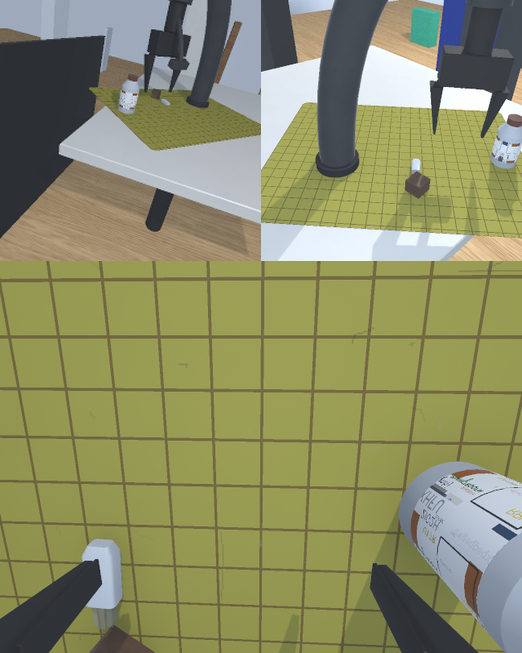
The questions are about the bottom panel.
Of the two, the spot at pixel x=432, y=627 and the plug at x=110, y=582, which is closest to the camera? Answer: The closer one is the spot at pixel x=432, y=627.
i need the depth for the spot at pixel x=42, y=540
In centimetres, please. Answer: Somewhere near 17.9 centimetres.
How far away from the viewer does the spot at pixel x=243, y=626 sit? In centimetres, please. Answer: Roughly 18.7 centimetres.
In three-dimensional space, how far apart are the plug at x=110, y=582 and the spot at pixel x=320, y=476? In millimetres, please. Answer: Just about 131 millimetres.
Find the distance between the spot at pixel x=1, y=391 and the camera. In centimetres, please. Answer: That's 15.9 centimetres.
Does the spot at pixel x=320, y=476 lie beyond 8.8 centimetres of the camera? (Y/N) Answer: Y
